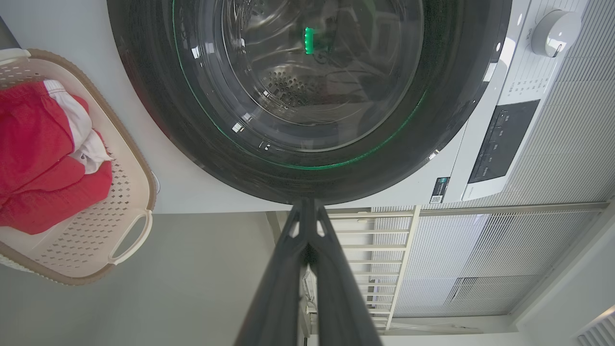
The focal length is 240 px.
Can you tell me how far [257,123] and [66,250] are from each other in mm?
365

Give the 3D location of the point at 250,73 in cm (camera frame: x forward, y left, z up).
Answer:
(38.4, 9.5, 15.2)

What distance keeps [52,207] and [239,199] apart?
0.294 meters

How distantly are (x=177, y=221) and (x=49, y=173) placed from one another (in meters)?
0.458

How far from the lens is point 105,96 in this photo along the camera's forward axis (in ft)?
1.261

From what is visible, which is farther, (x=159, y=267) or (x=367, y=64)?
(x=159, y=267)

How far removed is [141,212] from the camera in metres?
0.428

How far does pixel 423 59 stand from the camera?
323mm

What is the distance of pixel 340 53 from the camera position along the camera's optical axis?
1.191 feet

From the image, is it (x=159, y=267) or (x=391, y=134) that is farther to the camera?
(x=159, y=267)

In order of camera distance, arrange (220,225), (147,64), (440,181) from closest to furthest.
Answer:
(147,64) < (440,181) < (220,225)

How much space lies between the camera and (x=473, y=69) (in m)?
0.293

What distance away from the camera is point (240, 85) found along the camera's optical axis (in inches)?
15.36

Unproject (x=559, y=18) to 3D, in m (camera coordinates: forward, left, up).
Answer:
(0.281, -0.327, 0.193)

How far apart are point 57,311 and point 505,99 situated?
2.789 feet

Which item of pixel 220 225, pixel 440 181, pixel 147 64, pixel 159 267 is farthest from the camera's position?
pixel 220 225

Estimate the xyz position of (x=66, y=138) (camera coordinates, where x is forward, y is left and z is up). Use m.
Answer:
(0.339, 0.367, 0.042)

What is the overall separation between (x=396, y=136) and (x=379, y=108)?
5.2 centimetres

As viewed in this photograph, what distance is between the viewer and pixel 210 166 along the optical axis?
0.404 meters

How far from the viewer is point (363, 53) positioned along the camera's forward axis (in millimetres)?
357

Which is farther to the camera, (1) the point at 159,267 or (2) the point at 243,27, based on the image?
(1) the point at 159,267

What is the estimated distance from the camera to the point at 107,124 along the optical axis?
396 mm

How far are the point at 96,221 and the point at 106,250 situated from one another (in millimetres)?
75
